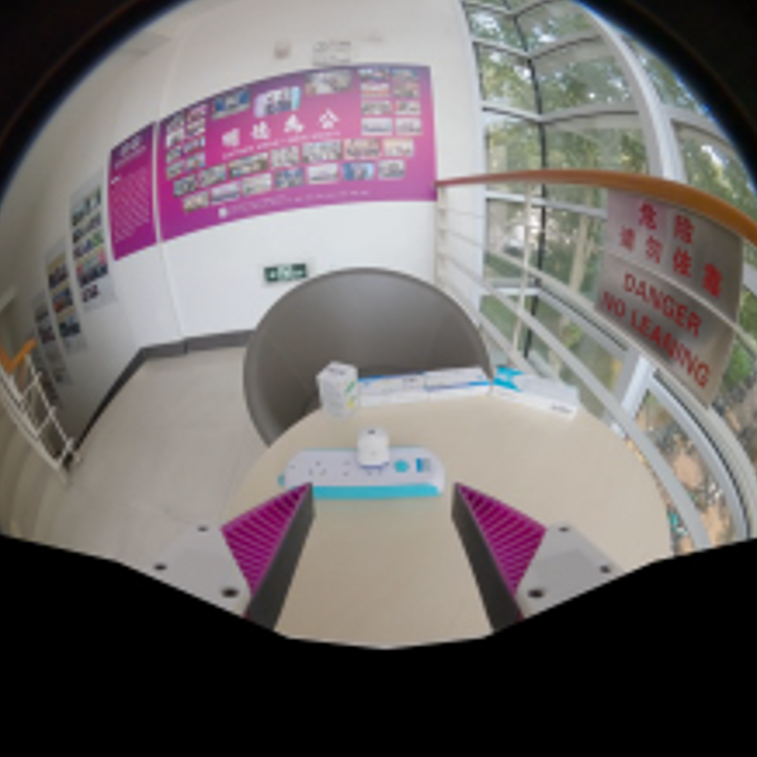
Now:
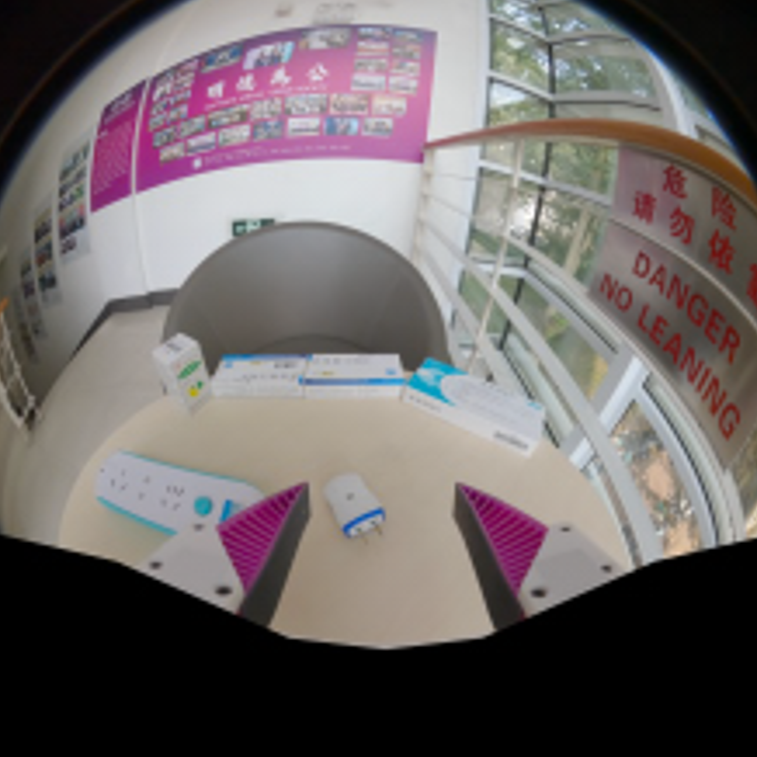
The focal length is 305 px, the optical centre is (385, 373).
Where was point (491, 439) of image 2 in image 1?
[548, 410]
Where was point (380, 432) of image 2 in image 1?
[483, 413]
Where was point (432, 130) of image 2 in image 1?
[440, 168]
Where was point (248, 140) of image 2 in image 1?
[271, 189]
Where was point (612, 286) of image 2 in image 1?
[610, 300]
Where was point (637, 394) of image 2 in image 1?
[649, 383]
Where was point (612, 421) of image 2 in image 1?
[634, 408]
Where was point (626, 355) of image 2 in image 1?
[636, 351]
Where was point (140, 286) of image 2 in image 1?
[175, 333]
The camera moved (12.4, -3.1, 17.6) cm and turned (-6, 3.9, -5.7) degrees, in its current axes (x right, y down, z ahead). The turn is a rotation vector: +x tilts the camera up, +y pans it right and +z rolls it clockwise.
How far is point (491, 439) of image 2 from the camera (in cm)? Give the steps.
Same point in image 1: (548, 410)
Lens distortion: too large to triangulate
Estimated depth: about 30.1 cm
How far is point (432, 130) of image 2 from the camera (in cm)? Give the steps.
Same point in image 1: (440, 168)
Lens distortion: too large to triangulate
Estimated depth: about 147.4 cm
